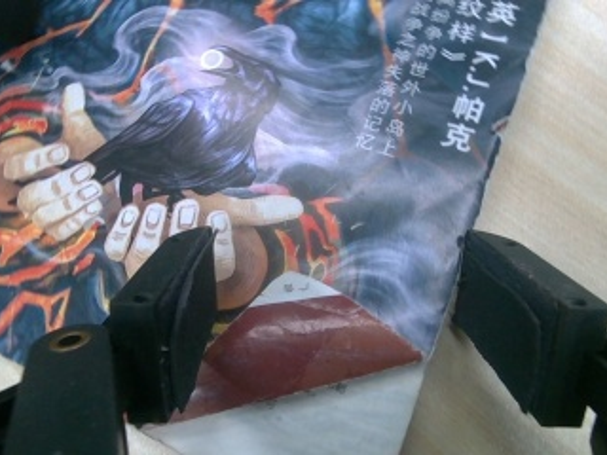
measured depth of the surface at <416, 370> - 0.085 meters
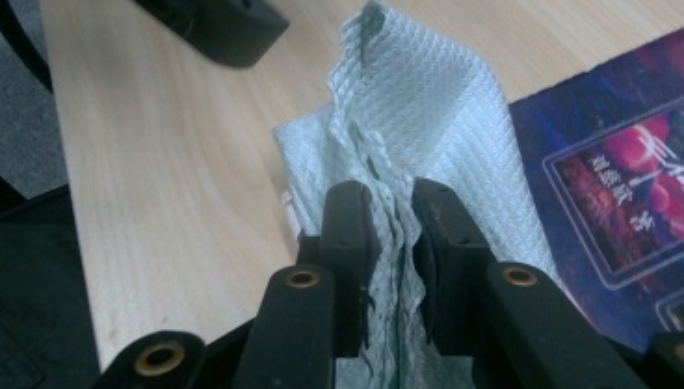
measured depth of the surface at <25, 157> - 0.785 meters
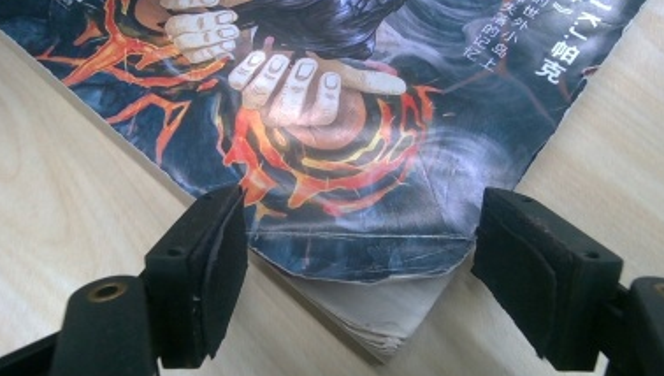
measured depth of the surface at <425, 287> - 0.105 meters
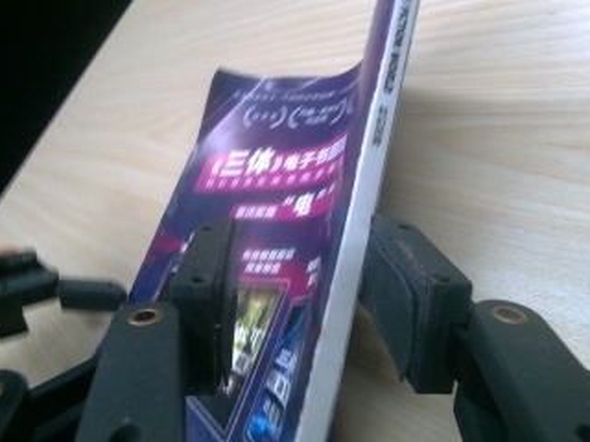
measured depth of the surface at <211, 111> - 0.280 meters
